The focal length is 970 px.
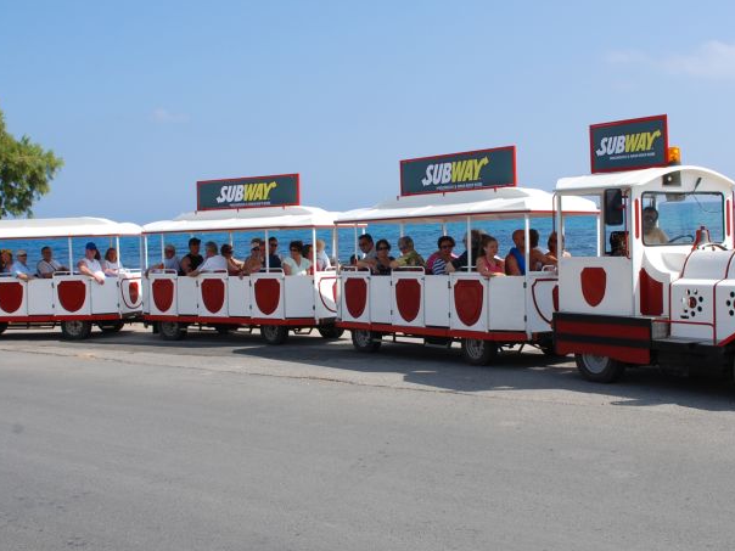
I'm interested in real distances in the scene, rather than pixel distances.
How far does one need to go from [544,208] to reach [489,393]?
3.23 m

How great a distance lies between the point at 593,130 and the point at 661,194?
4.50 feet

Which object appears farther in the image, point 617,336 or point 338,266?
point 338,266

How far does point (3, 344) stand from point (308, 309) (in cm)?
621

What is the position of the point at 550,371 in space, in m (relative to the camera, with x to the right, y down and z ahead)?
(2.41, 1.27, 12.67)

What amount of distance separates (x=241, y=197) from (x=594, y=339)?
946 centimetres

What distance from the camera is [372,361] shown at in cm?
1445

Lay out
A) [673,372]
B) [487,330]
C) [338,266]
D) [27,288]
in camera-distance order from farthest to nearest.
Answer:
[27,288] > [338,266] > [487,330] > [673,372]

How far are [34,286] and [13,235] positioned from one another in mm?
1152

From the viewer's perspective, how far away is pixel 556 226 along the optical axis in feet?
40.3

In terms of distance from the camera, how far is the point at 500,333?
43.5ft

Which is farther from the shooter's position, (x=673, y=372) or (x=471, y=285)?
(x=471, y=285)

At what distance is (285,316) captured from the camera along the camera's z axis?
1733 cm

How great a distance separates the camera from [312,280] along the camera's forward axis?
17119mm

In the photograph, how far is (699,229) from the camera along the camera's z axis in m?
11.4

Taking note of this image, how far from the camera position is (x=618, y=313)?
1122 cm

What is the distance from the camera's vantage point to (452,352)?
50.8ft

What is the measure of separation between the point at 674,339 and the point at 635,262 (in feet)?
3.37

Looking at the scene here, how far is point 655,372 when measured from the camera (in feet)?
39.6

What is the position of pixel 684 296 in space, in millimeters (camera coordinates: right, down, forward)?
(3524, 232, 10601)

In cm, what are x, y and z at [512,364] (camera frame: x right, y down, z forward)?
(206, 126, 1364)

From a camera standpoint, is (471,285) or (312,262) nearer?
(471,285)

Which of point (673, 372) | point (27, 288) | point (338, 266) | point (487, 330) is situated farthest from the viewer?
point (27, 288)
